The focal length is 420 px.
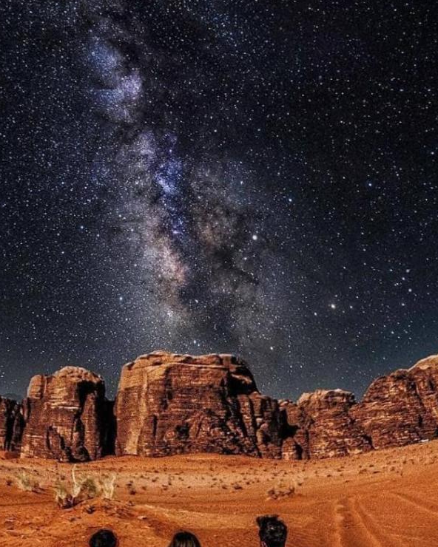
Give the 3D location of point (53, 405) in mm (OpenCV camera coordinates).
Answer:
(-23606, 19088, 58324)

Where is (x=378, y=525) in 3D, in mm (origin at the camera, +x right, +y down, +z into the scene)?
(3844, 6215, 10557)

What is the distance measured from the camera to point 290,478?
1155 inches

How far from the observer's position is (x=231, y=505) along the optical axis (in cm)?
1652

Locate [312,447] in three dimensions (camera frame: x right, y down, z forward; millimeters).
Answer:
(12126, 23386, 56579)

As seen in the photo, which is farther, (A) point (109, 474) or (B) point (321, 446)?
(B) point (321, 446)

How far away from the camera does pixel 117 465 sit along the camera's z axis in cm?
4693

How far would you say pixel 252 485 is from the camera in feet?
85.6

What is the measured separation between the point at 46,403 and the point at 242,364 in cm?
2941

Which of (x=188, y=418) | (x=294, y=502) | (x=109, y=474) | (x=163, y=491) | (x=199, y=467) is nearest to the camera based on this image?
(x=294, y=502)

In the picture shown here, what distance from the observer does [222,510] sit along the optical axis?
15.0m

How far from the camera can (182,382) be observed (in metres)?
57.5

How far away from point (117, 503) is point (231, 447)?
1626 inches

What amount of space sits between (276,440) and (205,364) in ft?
45.2

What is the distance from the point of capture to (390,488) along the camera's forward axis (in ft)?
55.4

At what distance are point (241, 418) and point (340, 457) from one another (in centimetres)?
1291

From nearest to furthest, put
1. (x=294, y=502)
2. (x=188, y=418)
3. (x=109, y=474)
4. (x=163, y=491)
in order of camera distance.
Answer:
(x=294, y=502), (x=163, y=491), (x=109, y=474), (x=188, y=418)

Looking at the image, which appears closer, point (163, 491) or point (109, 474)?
point (163, 491)

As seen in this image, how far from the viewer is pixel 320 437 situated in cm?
5737

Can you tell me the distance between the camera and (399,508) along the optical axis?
12.1m

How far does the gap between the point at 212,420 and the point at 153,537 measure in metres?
46.2

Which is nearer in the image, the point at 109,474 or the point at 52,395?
the point at 109,474

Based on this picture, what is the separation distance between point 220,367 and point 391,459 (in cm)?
2864
